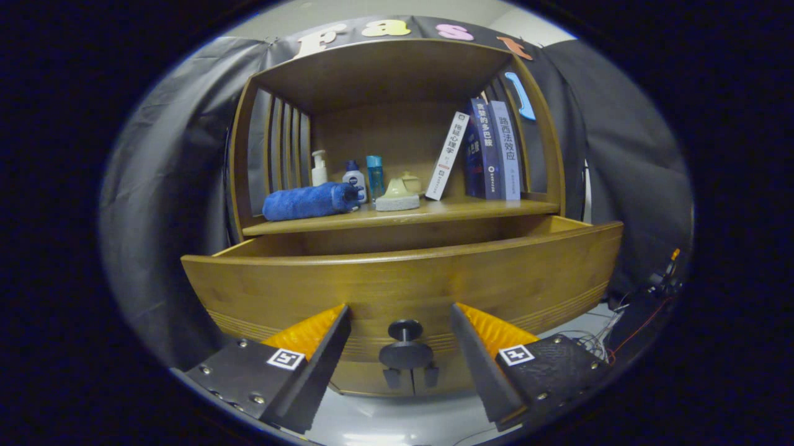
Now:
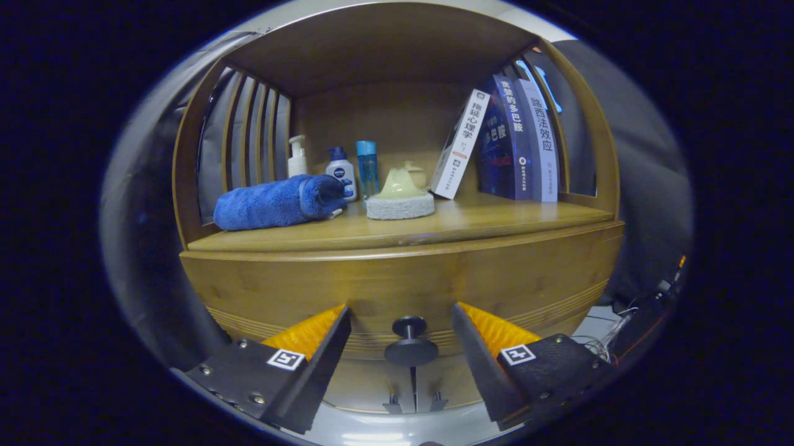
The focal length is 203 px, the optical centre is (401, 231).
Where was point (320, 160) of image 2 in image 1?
[337, 170]
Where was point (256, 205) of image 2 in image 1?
[300, 202]
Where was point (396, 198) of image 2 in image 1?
[394, 197]
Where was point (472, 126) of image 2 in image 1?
[454, 143]
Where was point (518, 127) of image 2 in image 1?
[488, 143]
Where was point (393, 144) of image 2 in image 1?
[396, 157]
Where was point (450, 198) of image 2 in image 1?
[437, 199]
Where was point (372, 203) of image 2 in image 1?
[378, 201]
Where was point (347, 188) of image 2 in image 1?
[360, 193]
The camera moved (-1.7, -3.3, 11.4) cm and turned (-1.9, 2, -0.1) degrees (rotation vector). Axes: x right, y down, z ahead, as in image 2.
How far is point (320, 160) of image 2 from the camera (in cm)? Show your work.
In image 1: (337, 170)
Lens distortion: too large to triangulate
Estimated depth ≈ 44.2 cm
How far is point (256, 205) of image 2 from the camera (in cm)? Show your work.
In image 1: (300, 202)
Lens distortion: too large to triangulate
Estimated depth ≈ 18.6 cm
